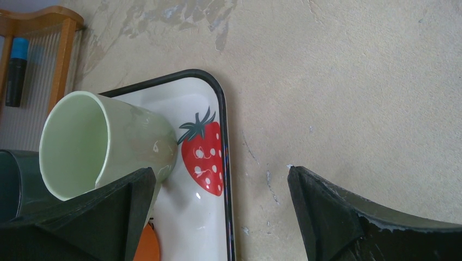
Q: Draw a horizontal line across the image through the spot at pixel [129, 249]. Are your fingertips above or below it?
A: The fingertips appear above the spot at pixel [129, 249] in the image.
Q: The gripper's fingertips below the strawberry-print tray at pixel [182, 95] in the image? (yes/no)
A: Yes.
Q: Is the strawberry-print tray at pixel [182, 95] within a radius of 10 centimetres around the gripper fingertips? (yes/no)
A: No
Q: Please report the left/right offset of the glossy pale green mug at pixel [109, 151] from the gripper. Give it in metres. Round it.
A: Close to 0.08 metres left.
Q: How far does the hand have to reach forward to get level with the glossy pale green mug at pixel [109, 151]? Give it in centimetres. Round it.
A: 2 centimetres ahead.
